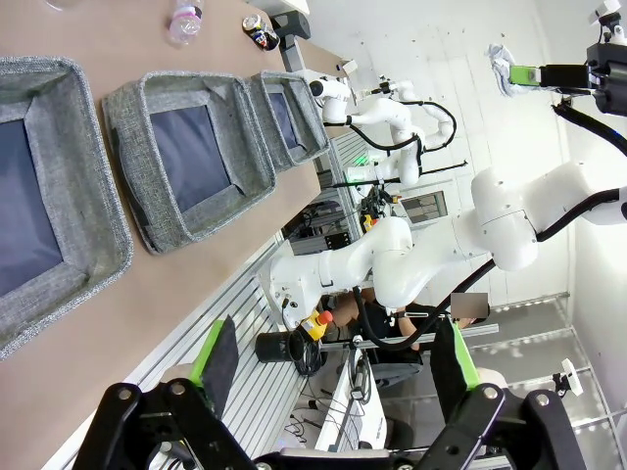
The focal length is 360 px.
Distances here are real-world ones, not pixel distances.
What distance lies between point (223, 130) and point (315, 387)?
85.3cm

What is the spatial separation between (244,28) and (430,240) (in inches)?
27.52

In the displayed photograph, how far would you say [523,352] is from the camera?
3.283 m

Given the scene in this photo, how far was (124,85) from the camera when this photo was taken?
36.3 centimetres

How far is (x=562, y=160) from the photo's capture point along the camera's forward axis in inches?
121.33

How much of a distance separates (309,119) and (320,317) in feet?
1.930

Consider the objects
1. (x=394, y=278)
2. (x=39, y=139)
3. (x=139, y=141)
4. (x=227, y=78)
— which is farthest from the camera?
(x=394, y=278)

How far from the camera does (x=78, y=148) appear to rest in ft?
0.961

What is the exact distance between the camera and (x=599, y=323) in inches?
105.36

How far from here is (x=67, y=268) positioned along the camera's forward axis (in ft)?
0.997

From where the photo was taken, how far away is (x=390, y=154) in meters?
2.003

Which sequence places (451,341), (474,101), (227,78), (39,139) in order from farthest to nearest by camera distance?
1. (474,101)
2. (227,78)
3. (39,139)
4. (451,341)

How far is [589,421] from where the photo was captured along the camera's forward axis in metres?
2.209

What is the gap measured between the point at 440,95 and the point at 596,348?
3.091 meters

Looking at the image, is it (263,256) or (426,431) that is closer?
(263,256)

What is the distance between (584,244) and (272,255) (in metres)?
3.440

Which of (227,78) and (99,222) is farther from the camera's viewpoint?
(227,78)

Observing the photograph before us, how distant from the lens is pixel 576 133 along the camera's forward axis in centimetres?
263.4

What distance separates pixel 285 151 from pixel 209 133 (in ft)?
0.579

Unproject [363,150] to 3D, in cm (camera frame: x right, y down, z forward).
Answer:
(31.2, -61.1, 237.6)

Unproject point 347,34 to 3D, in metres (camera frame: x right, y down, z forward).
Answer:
(0.297, -2.112, 3.252)

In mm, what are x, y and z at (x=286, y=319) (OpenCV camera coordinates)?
(-90, 227, 987)
